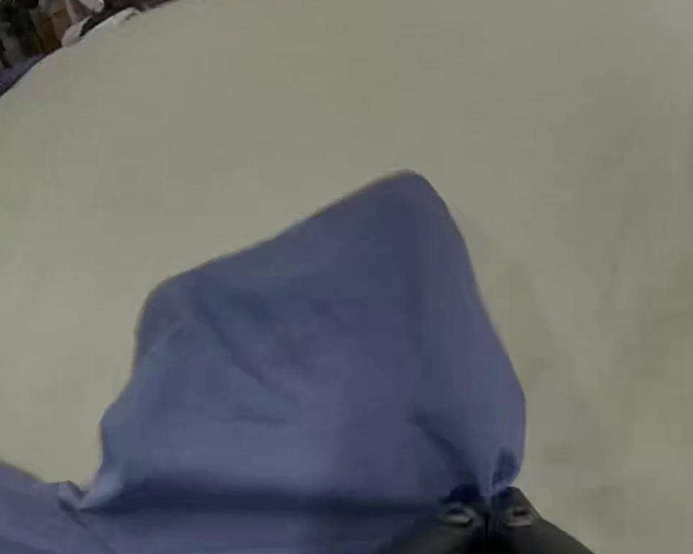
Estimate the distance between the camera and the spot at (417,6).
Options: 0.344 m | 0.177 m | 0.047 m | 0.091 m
0.344 m
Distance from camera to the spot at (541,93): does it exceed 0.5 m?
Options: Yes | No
No
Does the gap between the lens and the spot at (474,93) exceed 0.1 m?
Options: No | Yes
Yes
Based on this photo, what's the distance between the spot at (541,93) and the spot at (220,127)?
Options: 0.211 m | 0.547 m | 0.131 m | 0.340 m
0.211 m
